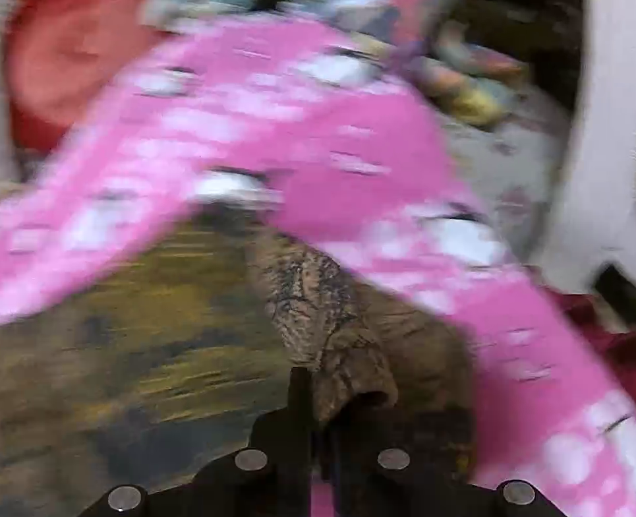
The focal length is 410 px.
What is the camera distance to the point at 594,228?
0.22 metres

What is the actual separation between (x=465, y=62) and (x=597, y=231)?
0.525 feet

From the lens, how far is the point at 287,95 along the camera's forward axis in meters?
0.23

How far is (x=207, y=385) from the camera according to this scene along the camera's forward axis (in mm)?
169

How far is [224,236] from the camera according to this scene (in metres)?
0.20

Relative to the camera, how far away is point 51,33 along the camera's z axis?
490 millimetres

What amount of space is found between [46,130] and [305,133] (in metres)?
0.54

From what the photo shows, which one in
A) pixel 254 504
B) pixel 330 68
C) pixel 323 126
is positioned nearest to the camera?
pixel 254 504

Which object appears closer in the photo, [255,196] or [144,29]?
[255,196]

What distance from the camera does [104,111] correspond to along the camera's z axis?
0.30 meters

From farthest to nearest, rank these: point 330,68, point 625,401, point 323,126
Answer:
point 330,68, point 323,126, point 625,401

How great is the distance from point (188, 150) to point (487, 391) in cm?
20.5

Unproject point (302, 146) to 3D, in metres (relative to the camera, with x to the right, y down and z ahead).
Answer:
(-0.008, -0.060, 0.211)

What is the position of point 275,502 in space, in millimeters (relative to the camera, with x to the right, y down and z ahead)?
(-8, 48, 70)

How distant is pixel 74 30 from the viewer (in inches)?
18.96

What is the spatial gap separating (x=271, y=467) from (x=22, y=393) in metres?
0.18

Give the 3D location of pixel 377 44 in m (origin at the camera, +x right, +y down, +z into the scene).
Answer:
(0.043, -0.154, 0.260)

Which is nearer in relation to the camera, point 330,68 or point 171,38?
point 330,68

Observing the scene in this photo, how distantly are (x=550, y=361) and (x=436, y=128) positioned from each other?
14.5 cm

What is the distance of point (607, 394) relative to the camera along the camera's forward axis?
0.14 metres

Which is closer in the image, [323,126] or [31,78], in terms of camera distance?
[323,126]

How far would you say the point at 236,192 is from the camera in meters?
0.20

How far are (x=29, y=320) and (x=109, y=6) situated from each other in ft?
1.75
